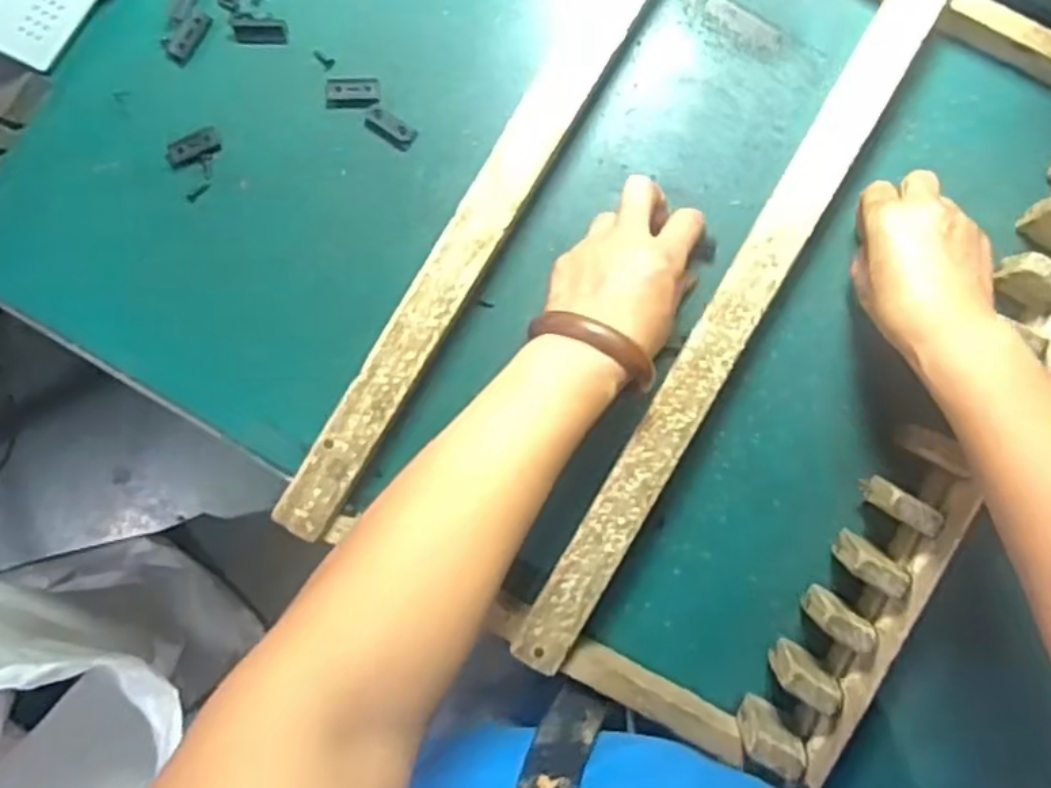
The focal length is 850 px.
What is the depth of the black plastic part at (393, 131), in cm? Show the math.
Opposite edges: (366, 111), (412, 144)
Real size ≈ 3.9 cm
Size in pixels = sqrt((412 - 366)^2 + (144 - 111)^2) = 57 px
Depth = focal length * real size / size in pixels = 850 * 3.9 / 57 = 58.2 cm
